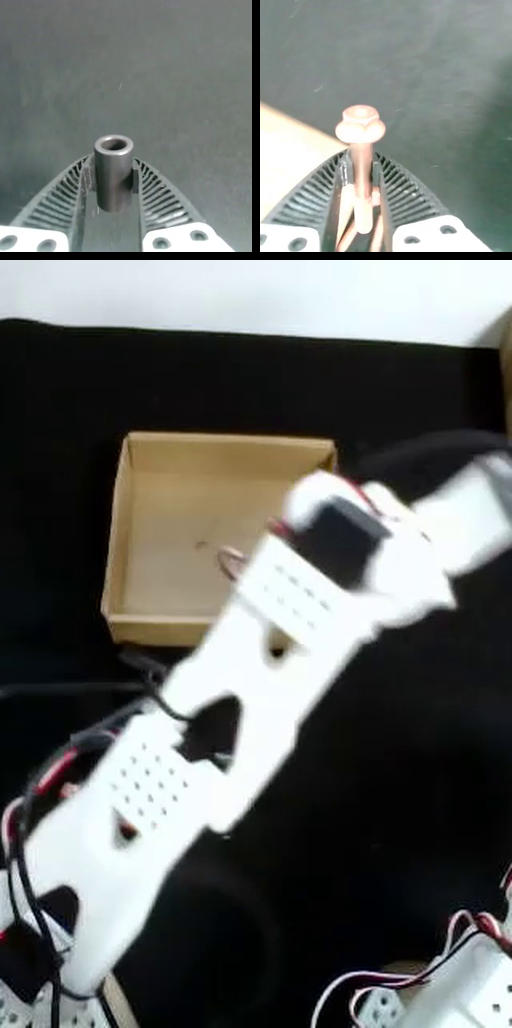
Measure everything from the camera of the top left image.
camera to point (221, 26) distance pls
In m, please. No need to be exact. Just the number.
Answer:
0.34
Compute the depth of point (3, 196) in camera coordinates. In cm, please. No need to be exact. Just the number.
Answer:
17
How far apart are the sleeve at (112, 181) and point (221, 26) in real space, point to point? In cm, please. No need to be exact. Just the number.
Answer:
32
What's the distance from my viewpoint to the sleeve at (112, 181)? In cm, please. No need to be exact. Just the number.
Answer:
12
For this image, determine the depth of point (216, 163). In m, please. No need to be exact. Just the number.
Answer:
0.22
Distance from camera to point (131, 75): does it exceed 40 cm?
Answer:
No
